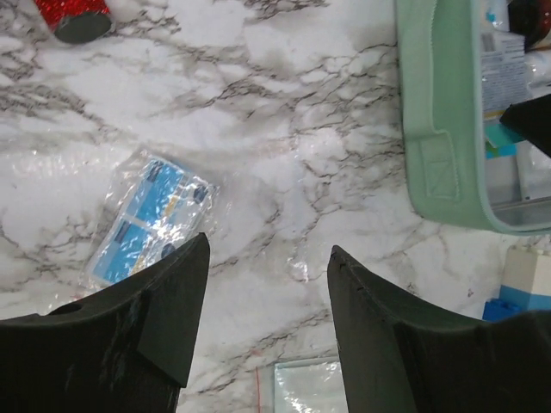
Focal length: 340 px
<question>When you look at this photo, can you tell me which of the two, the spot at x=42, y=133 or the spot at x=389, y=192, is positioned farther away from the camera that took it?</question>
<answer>the spot at x=389, y=192</answer>
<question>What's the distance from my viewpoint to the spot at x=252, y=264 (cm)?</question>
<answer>27.5 cm</answer>
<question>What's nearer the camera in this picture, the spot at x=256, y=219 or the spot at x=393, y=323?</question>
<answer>the spot at x=393, y=323</answer>
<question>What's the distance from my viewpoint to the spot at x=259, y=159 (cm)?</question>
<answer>27.1 cm</answer>
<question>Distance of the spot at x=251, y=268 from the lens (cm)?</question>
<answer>27.5 cm</answer>
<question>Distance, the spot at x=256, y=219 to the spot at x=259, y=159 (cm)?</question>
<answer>4.8 cm</answer>
